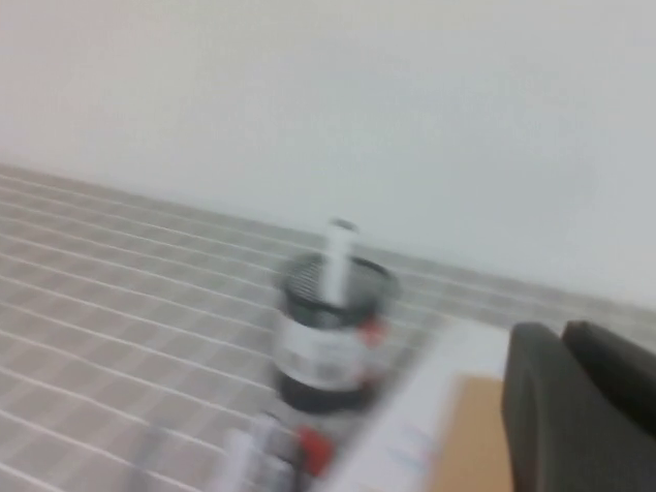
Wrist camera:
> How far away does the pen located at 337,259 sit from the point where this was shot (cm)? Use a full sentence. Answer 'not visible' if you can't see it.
The pen located at 337,259 has a depth from the camera of 46.2 cm.
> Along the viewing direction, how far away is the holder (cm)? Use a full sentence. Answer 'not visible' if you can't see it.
Relative to the camera, the holder sits at a depth of 42.7 cm.
